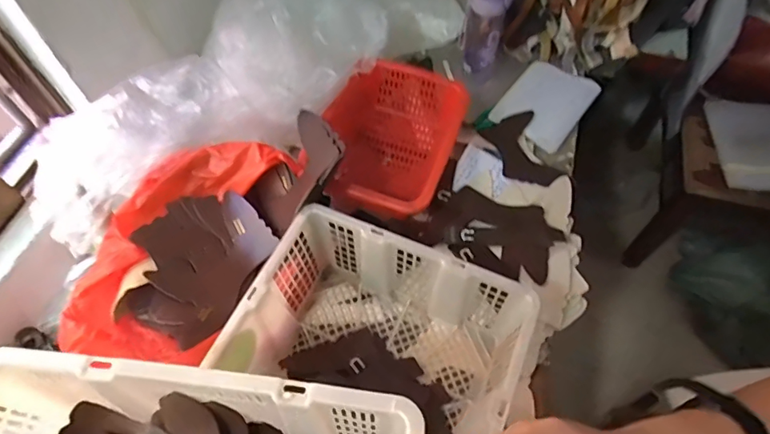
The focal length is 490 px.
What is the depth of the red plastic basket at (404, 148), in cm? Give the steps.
Opposite edges: (395, 61), (395, 217)
True size ≈ 28.9 cm
Size in pixels = 217 − 61 = 156 px
Distance from the camera = focal length × true size ÷ size in pixels = 490 × 28.9 ÷ 156 = 90.8 cm
